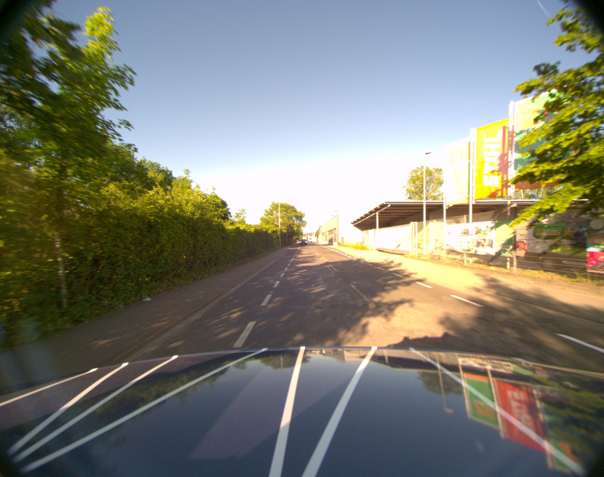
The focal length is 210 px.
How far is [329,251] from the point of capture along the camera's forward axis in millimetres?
26503

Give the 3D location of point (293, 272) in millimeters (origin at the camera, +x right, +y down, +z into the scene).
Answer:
(-482, 1599, 10705)

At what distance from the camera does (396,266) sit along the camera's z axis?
13.5m

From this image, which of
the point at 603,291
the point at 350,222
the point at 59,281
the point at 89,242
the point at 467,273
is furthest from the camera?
the point at 350,222

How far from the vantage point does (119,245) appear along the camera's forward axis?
199 inches

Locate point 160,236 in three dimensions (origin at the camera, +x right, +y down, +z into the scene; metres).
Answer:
(-4.25, -0.13, 6.32)

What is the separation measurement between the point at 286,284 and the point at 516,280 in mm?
8350

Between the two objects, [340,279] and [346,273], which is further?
[346,273]

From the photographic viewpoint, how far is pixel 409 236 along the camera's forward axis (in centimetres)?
1715

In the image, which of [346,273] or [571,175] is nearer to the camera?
[571,175]

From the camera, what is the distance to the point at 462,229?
35.7 ft

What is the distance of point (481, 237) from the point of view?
9.71 meters

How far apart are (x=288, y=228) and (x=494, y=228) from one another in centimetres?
3823

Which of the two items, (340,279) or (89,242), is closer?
(89,242)

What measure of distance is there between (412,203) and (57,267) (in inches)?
1086

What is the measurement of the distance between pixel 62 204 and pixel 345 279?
838 cm

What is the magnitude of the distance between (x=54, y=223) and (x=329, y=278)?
26.7 feet

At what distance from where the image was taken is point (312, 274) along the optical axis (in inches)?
409

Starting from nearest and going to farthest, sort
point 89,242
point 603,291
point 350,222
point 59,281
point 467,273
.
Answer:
point 59,281 → point 89,242 → point 603,291 → point 467,273 → point 350,222

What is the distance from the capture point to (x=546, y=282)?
285 inches

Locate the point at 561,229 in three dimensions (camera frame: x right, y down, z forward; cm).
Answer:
(1105, -49, 908)

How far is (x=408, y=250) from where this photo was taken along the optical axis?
17.3m

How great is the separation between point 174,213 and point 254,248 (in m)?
11.1
